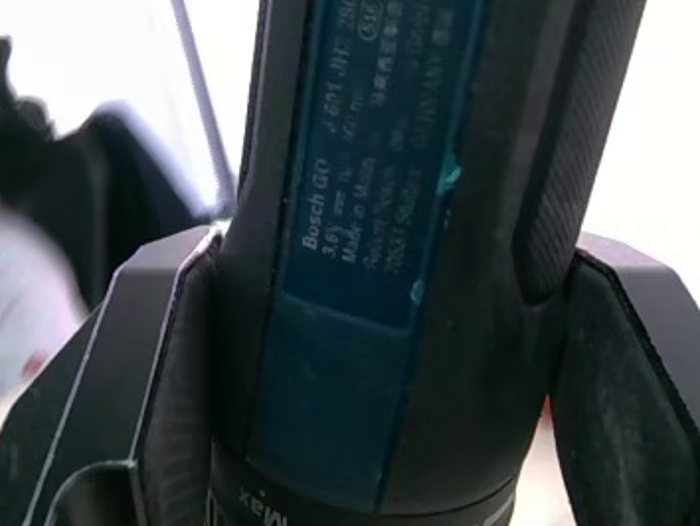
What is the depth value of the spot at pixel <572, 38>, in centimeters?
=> About 6.4 cm
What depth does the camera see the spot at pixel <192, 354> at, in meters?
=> About 0.077 m
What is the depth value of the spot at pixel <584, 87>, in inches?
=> About 2.6 in
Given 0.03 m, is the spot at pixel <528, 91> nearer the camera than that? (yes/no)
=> No
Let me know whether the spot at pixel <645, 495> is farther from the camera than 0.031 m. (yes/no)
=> Yes
